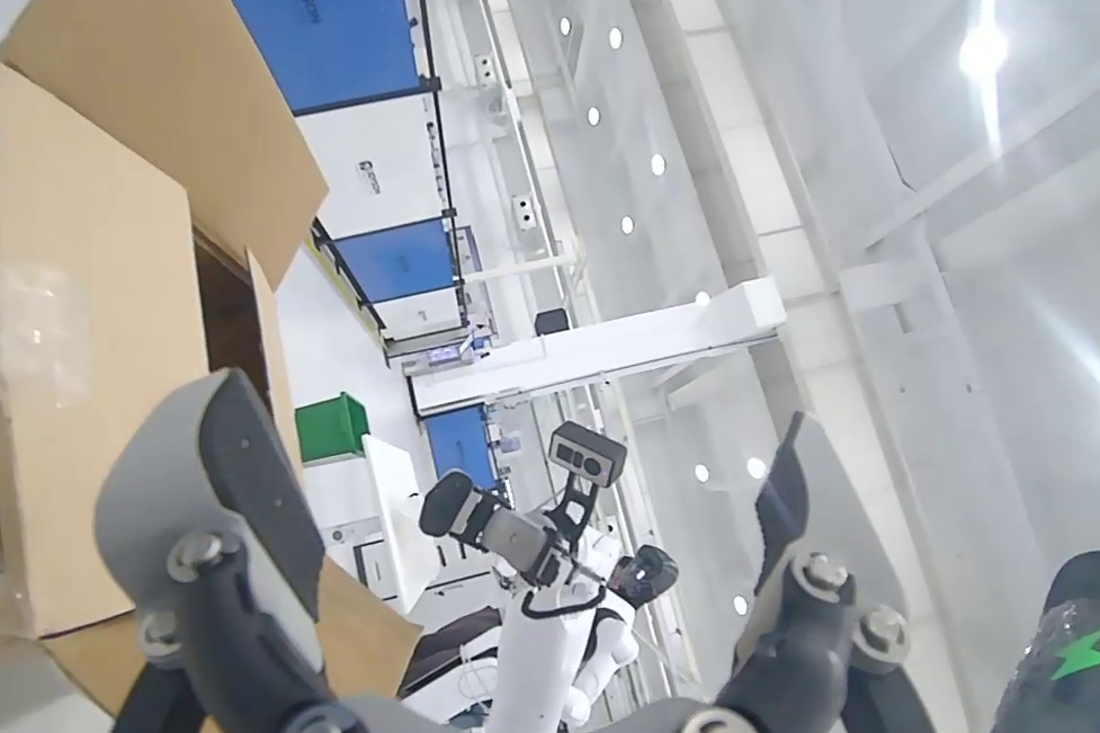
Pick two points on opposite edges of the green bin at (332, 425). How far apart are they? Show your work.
Physical span: about 23.1 cm
Edge pixels: (328, 400), (338, 457)
Span in the image = sqrt((338 - 328)^2 + (457 - 400)^2) = 58 px
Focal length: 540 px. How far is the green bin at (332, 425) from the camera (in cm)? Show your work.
Depth = focal length * physical span / span in the image = 540 * 23.1 / 58 = 215.1 cm
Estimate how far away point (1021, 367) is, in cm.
358.6
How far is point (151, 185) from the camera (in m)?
0.303
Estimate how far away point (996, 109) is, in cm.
322.0
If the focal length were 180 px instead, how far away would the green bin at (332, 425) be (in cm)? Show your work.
Depth = focal length * physical span / span in the image = 180 * 23.1 / 58 = 71.7 cm
